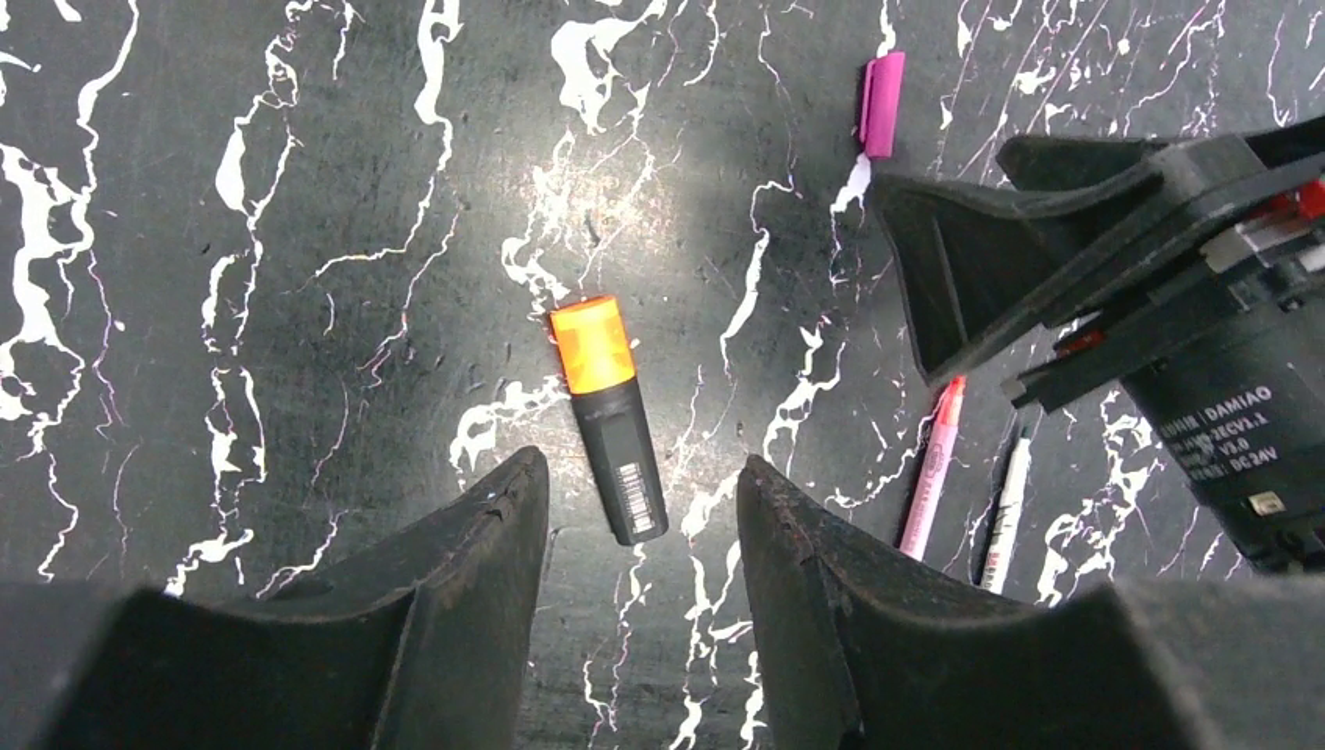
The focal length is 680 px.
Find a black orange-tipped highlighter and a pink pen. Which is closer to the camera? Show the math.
Black orange-tipped highlighter: pixel (596, 358), depth: about 26.3 cm
Pink pen: pixel (950, 405), depth: about 32.5 cm
Compare the depths: 26.3 < 32.5
Closer to the camera: black orange-tipped highlighter
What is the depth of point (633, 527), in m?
0.287
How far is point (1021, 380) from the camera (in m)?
0.207
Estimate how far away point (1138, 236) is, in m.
0.147
